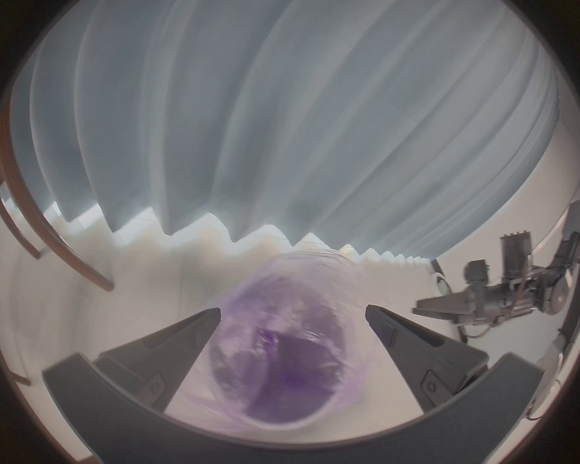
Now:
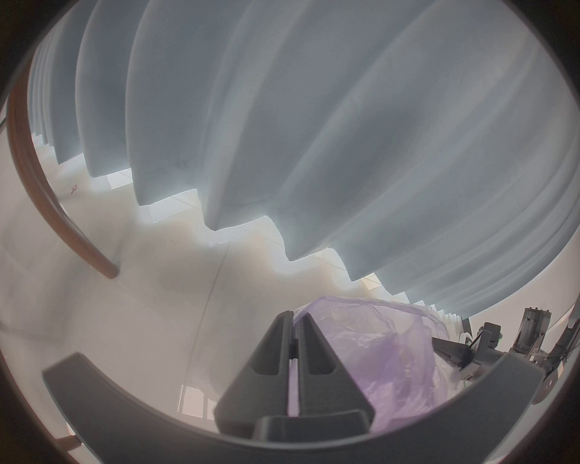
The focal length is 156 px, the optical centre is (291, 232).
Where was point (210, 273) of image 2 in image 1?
[177, 266]
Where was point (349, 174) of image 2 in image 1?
[246, 171]
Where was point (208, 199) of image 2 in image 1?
[160, 214]
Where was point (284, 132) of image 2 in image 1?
[193, 157]
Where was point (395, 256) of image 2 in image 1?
[316, 219]
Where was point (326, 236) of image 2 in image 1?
[249, 217]
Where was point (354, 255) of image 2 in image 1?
[288, 226]
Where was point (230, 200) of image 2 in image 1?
[175, 210]
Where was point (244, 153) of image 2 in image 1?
[171, 180]
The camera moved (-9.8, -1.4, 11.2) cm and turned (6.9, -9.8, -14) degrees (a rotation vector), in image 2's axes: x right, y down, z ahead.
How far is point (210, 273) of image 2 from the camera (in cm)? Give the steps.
Match in image 1: (177, 266)
Lens distortion: too large to triangulate
Estimated depth ≈ 29.1 cm
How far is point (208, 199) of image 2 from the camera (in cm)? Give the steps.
Match in image 1: (160, 214)
Lens distortion: too large to triangulate
Estimated depth ≈ 24.2 cm
